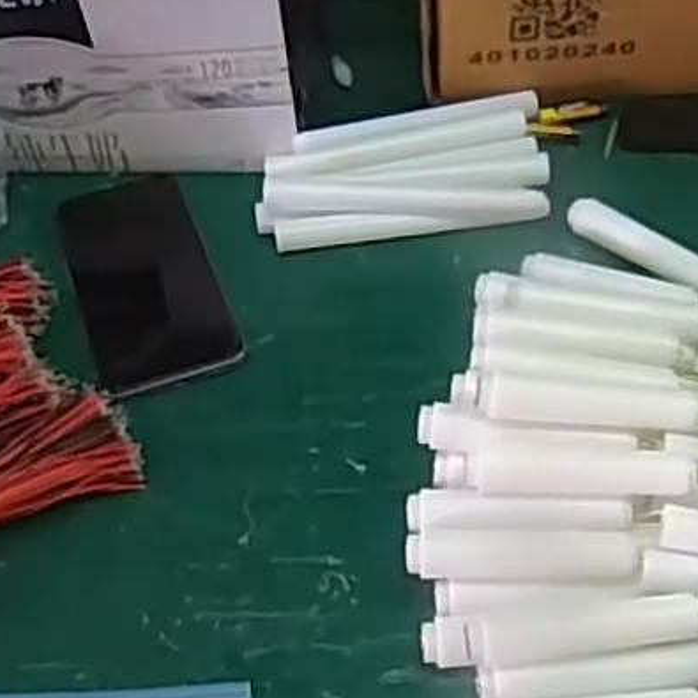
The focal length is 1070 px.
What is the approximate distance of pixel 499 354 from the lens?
0.464 metres

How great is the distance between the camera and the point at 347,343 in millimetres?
554

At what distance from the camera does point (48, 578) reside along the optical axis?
47.1 centimetres

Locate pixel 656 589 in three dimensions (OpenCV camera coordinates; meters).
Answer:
(0.119, 0.093, 0.404)

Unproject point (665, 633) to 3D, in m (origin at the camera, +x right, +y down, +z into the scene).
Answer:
(0.120, 0.108, 0.398)

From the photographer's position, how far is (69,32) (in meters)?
0.580

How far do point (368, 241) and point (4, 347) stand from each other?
0.202 m

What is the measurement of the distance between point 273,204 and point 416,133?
0.311 ft

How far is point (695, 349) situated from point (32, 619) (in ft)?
1.019

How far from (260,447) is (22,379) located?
0.389ft

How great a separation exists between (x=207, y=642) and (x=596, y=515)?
0.550ft

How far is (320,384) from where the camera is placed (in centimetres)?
53.8

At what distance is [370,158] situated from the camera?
2.006 ft

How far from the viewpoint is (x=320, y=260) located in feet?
1.946

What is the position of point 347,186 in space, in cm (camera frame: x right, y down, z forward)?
(0.0, -8.8, 59.9)

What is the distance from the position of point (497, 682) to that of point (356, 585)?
0.262 feet

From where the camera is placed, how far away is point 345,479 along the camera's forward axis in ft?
1.615

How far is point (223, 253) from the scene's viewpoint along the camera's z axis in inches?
23.07
